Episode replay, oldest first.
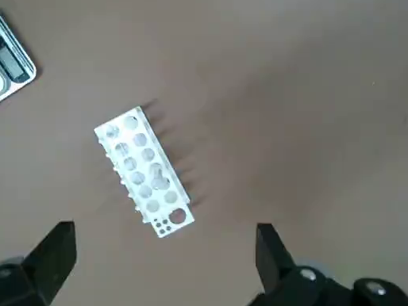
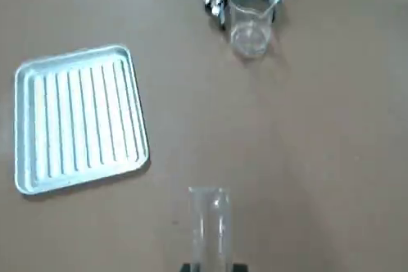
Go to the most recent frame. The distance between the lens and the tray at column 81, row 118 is 20 inches.
